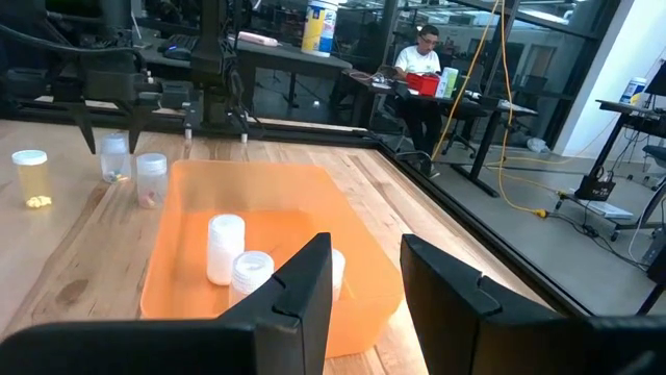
Along the direction of approach, how far does the pill bottle at column 28, row 159 lie ahead of the tips, in centimetres? Answer: about 24.1 cm
How far do I shift left or right to line up with the pill bottle at column 28, row 159, in centimetres? Answer: left: 33.6 cm
